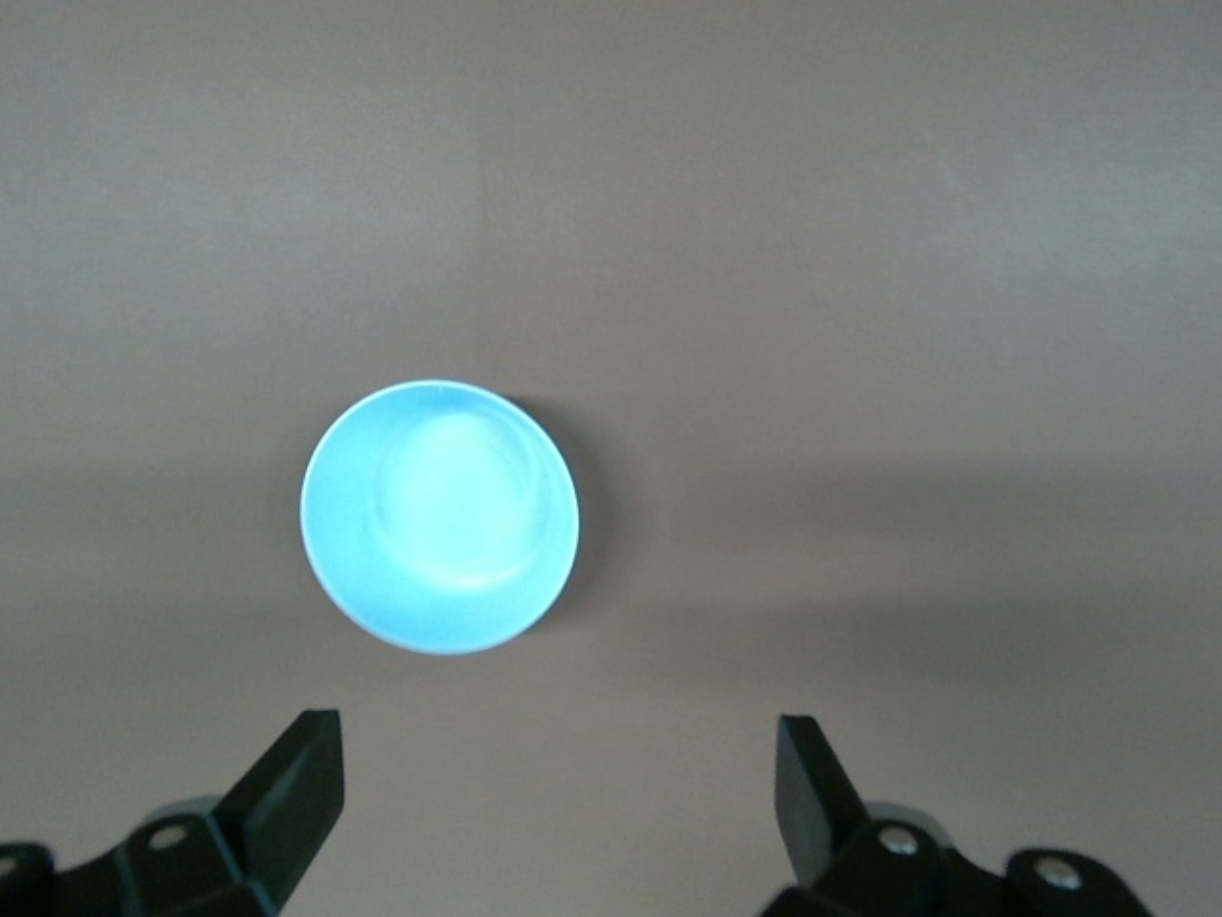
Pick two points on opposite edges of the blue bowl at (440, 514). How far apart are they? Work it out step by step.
Physical size ~ 12.1 cm
Opposite edges: (440, 381), (440, 654)
Apparent size = 654 - 381 = 273 px
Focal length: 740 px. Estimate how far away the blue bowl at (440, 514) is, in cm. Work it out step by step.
Distance from the camera = focal length * physical size / apparent size = 740 * 12.1 / 273 = 32.8 cm
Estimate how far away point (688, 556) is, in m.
0.36
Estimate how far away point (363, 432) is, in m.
0.33
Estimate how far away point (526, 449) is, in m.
0.35
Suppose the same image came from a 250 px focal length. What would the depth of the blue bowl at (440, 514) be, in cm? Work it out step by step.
Distance from the camera = focal length * physical size / apparent size = 250 * 12.1 / 273 = 11.1 cm
